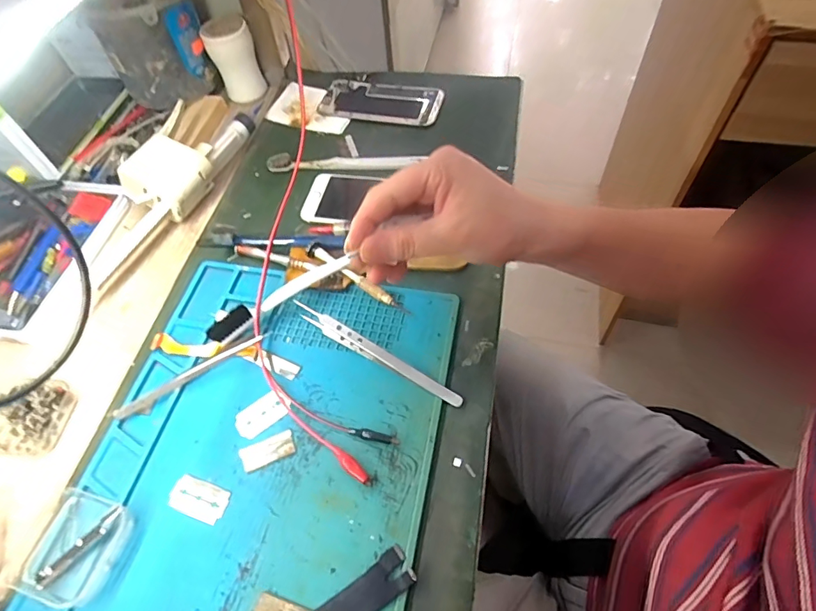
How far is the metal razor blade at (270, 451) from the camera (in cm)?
35.3
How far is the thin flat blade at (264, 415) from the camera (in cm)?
36.9
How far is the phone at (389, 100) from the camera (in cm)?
58.0
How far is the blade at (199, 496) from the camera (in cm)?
33.7
